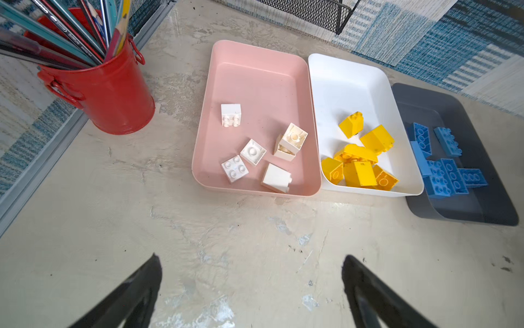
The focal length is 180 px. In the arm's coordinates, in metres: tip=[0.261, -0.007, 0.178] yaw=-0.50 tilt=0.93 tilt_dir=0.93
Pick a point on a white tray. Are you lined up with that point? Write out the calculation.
White tray: at (350, 87)
Going straight down, the gripper lands at: (225, 258)
Offset right in the image ≈ 0.269 m
Offset up in the image ≈ 0.325 m
Image right, in the arm's axes = (cos(yaw), sin(yaw)) = (cos(-0.50), sin(-0.50)) = (0.878, -0.479)
Image up, in the arm's axes = (-sin(yaw), cos(yaw)) = (0.479, 0.878)
Move = offset right × image right + offset up × image up = 0.269 × (0.878, -0.479) + 0.325 × (0.479, 0.878) = (0.392, 0.156) m
New position = tip + move = (0.261, -0.007) + (0.392, 0.156) = (0.653, 0.149) m
Distance to move = √(0.392² + 0.156²) = 0.422 m
Lined up (within 0.02 m)? 0.422 ≥ 0.02, so no
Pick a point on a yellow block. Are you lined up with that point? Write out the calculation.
Yellow block: at (352, 125)
Going straight down, the gripper lands at: (225, 258)
Offset right in the image ≈ 0.220 m
Offset up in the image ≈ 0.201 m
Image right, in the arm's axes = (cos(yaw), sin(yaw)) = (cos(-0.50), sin(-0.50)) = (0.878, -0.479)
Image up, in the arm's axes = (-sin(yaw), cos(yaw)) = (0.479, 0.878)
Move = offset right × image right + offset up × image up = 0.220 × (0.878, -0.479) + 0.201 × (0.479, 0.878) = (0.289, 0.071) m
New position = tip + move = (0.261, -0.007) + (0.289, 0.071) = (0.550, 0.064) m
Distance to move = √(0.289² + 0.071²) = 0.298 m
Lined up (within 0.02 m)? 0.298 ≥ 0.02, so no
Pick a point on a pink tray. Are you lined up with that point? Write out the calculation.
Pink tray: at (257, 78)
Going straight down, the gripper lands at: (225, 258)
Offset right in the image ≈ 0.049 m
Offset up in the image ≈ 0.309 m
Image right, in the arm's axes = (cos(yaw), sin(yaw)) = (cos(-0.50), sin(-0.50)) = (0.878, -0.479)
Image up, in the arm's axes = (-sin(yaw), cos(yaw)) = (0.479, 0.878)
Move = offset right × image right + offset up × image up = 0.049 × (0.878, -0.479) + 0.309 × (0.479, 0.878) = (0.191, 0.248) m
New position = tip + move = (0.261, -0.007) + (0.191, 0.248) = (0.452, 0.241) m
Distance to move = √(0.191² + 0.248²) = 0.313 m
Lined up (within 0.02 m)? 0.313 ≥ 0.02, so no
